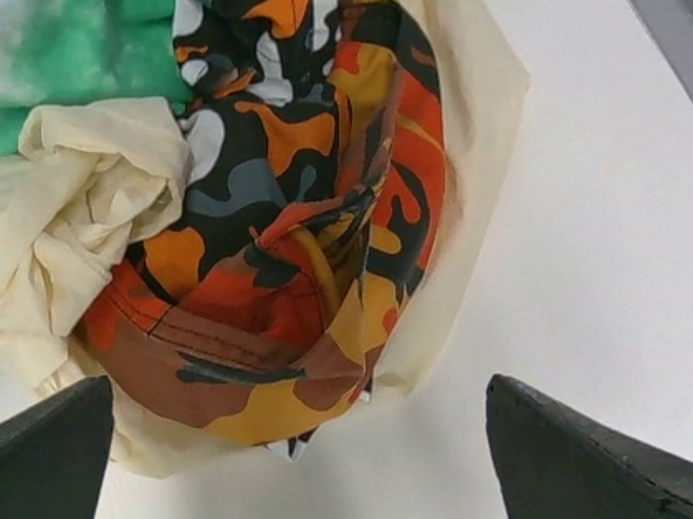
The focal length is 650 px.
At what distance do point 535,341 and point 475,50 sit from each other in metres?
0.157

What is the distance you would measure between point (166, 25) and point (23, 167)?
0.331 feet

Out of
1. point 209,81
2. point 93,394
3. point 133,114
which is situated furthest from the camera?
point 209,81

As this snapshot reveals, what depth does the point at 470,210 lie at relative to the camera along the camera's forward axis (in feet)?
1.129

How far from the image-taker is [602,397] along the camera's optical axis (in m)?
0.328

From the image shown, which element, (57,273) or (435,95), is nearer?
(57,273)

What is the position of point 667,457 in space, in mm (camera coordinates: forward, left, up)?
(97, -48, -30)

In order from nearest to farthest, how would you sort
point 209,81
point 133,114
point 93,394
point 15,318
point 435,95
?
point 93,394, point 15,318, point 133,114, point 209,81, point 435,95

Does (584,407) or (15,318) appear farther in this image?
(584,407)

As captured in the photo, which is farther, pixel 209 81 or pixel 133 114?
pixel 209 81

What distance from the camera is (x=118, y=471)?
363 mm

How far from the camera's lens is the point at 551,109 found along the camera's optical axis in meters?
0.382

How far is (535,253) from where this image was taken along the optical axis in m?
0.358

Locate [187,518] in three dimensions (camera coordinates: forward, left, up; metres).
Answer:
(0.348, 0.090, -0.146)

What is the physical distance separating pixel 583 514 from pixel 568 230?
0.913ft

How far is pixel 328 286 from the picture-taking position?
0.257 m

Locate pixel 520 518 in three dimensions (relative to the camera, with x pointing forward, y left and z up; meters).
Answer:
(0.127, -0.035, -0.052)

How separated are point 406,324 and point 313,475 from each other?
9.6 cm

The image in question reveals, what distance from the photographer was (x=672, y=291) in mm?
338

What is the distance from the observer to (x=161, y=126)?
0.845ft

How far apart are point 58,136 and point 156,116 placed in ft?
0.130

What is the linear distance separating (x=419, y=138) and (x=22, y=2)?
17.9 cm

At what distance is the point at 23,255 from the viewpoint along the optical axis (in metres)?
0.222
